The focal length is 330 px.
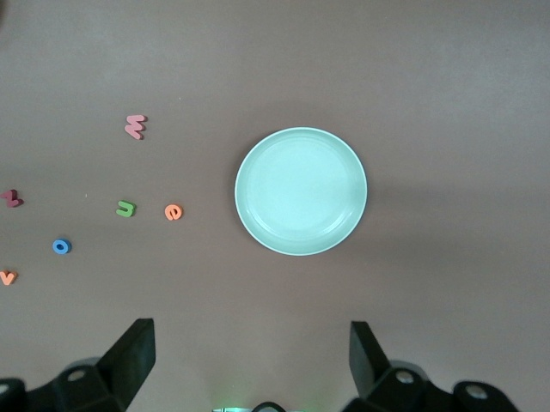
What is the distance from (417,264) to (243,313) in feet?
1.027

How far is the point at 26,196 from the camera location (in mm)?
521

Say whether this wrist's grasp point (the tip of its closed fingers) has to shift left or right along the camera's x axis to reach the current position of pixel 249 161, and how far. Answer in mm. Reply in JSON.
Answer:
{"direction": "left", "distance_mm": 30}

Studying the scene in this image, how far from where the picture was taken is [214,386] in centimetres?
63.9

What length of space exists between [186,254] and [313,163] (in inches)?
10.10

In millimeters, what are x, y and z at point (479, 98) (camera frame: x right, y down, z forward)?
(299, -162, 489)

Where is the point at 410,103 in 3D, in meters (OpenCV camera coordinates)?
(0.197, -0.154, 0.489)

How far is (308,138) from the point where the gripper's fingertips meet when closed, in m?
0.369

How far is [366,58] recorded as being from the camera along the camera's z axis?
47.1 cm

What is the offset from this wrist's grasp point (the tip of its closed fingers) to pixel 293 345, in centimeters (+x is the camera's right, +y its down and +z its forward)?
(4.1, 19.6, 44.9)

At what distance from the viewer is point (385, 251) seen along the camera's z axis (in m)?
0.556

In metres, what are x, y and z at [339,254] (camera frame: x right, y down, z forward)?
(0.105, 0.079, 0.558)

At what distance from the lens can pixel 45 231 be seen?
1.768 ft

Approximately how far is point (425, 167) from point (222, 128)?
1.049ft

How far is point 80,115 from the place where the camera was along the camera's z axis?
1.598 feet

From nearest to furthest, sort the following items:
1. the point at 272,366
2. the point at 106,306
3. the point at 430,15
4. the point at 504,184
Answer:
the point at 430,15
the point at 504,184
the point at 106,306
the point at 272,366

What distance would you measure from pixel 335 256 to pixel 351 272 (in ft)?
0.137

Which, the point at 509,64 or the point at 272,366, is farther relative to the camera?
the point at 272,366

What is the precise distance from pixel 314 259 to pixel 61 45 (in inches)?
19.33

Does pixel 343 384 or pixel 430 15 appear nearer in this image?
pixel 430 15

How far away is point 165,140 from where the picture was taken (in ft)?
1.639

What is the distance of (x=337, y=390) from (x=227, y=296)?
29.4 centimetres

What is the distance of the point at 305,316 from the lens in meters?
0.593

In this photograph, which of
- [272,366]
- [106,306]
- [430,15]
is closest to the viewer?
[430,15]

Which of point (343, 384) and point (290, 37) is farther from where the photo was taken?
point (343, 384)

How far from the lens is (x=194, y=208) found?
531 millimetres

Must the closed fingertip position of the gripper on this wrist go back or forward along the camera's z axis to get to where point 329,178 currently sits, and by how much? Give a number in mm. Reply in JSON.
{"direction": "forward", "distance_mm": 349}
